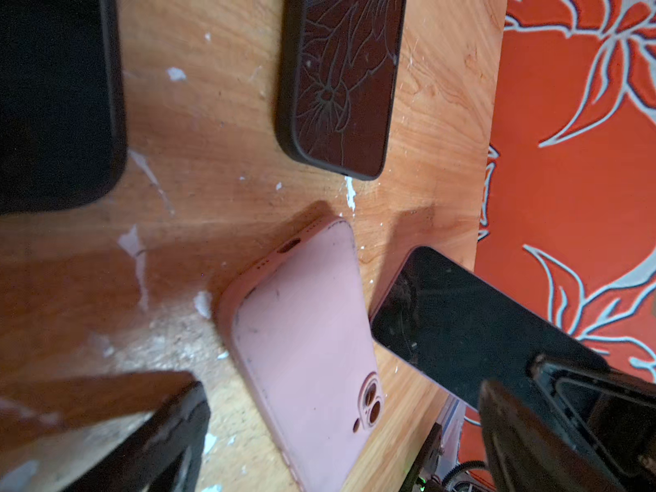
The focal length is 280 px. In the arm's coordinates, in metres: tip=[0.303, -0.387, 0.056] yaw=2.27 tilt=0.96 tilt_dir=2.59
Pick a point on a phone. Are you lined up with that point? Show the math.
Phone: pixel (449, 324)
Going straight down, the gripper lands at: (275, 361)
Offset right in the picture ≈ 0.111 m
Offset up in the picture ≈ -0.020 m (measured parallel to the ground, though from here the point appears above the landing spot)
Picture right, in the arm's axes = (cos(yaw), sin(yaw)) = (cos(2.27), sin(2.27)) = (-0.644, 0.765)
Picture up, in the arm's axes = (-sin(yaw), cos(yaw)) = (-0.765, -0.644)
Move = offset right × picture right + offset up × picture up = 0.111 × (-0.644, 0.765) + (-0.020) × (-0.765, -0.644) = (-0.056, 0.098) m
Goal = tip + move = (0.303, -0.387) + (-0.056, 0.098) = (0.247, -0.289) m
Length of the move = √((-0.056)² + 0.098²) = 0.113 m
Lined up (within 0.02 m)? 0.113 ≥ 0.02, so no
